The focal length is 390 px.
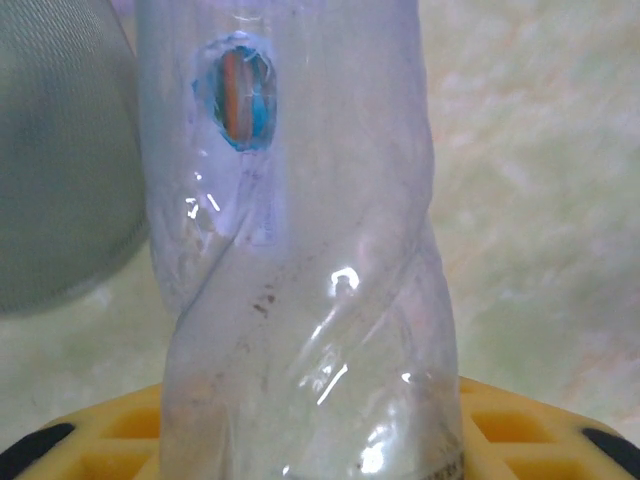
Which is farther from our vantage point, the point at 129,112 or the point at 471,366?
the point at 471,366

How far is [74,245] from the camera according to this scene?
0.732 ft

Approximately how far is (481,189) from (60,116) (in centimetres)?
27.1

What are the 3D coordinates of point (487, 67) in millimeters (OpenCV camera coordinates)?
(150, -154, 348)

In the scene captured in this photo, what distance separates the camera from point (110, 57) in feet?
0.628

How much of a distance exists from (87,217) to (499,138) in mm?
302

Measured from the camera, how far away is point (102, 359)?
0.252 m

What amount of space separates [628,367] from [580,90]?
0.231 metres

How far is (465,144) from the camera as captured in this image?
1.038 ft

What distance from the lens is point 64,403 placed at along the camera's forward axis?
9.52 inches

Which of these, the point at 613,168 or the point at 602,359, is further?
the point at 613,168

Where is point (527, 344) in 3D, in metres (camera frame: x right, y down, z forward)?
(0.137, 0.069, 0.257)

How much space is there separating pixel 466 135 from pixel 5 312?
1.165 ft

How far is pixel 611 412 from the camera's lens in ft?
0.791

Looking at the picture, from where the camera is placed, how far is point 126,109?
0.700 ft

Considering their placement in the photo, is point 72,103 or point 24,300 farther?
point 24,300

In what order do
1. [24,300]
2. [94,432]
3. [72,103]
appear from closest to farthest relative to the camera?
[94,432] → [72,103] → [24,300]

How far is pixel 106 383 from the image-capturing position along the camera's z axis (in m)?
0.247

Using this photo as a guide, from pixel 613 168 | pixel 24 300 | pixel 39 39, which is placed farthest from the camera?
pixel 613 168

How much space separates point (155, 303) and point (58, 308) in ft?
0.216

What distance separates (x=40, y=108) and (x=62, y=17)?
0.037 m

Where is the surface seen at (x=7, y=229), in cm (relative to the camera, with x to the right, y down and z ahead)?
(-14.6, -0.5, 18.2)

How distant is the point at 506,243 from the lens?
284 millimetres
